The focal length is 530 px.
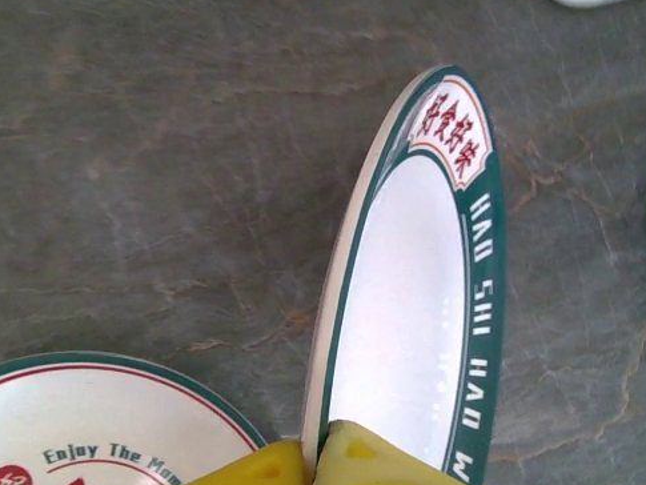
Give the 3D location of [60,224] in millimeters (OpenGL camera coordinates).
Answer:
(-109, 7, -214)

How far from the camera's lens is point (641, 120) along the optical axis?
24.5 centimetres

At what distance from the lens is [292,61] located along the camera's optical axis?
223 mm

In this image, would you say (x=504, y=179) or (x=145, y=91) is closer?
(x=145, y=91)

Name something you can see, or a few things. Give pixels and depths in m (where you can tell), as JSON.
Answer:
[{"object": "desk", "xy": [131, 144], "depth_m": 0.216}, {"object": "teal-banded plate", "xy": [404, 304]}]

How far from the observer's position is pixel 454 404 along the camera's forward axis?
0.195 meters

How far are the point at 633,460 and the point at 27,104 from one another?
0.321 meters

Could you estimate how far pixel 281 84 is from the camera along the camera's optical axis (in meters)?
0.223

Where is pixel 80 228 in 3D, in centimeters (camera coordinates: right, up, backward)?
(-10.1, 0.6, -21.5)

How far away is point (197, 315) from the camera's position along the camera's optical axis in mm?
224

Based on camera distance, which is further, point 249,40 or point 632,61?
point 632,61

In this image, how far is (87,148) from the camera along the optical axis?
0.214m

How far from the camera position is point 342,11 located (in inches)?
8.84

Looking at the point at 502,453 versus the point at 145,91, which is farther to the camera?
the point at 502,453

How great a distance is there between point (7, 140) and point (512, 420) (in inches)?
9.99

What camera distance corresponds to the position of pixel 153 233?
0.219 meters

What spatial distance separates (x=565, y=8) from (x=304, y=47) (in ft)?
0.388

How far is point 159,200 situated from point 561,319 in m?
0.190
